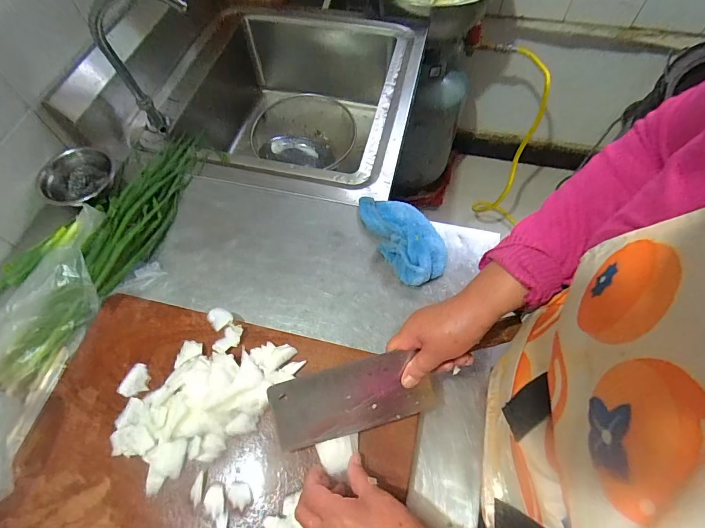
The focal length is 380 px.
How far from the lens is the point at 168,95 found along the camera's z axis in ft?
2.74

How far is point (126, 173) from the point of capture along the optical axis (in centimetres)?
69.8

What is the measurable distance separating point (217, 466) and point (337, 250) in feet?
1.16

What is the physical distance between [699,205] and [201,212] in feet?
2.13

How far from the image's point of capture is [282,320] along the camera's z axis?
57.9 cm

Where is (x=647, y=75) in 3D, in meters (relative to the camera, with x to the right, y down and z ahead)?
(1.047, -0.671, 1.361)

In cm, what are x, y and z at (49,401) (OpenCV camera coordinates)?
(-39.7, 18.0, 49.6)

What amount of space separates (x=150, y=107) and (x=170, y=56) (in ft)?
0.64

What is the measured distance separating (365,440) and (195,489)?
0.681 ft

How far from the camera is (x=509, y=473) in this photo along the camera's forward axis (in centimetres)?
34.6

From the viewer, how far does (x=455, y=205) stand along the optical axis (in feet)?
5.11

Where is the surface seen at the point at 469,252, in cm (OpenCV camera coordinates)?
(19.2, -1.9, 62.8)

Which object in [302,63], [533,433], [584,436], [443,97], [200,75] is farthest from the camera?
[443,97]

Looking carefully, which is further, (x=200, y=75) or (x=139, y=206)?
(x=200, y=75)

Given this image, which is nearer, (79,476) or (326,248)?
(79,476)

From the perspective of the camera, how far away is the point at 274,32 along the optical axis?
979 mm

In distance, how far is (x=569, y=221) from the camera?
1.214ft

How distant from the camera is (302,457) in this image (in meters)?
0.47

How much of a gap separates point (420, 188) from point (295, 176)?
3.004 ft

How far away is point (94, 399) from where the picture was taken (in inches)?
19.24

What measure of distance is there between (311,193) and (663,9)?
1325 millimetres

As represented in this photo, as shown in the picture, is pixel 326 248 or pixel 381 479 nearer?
pixel 381 479

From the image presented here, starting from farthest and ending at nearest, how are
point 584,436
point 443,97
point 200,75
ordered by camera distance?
point 443,97
point 200,75
point 584,436
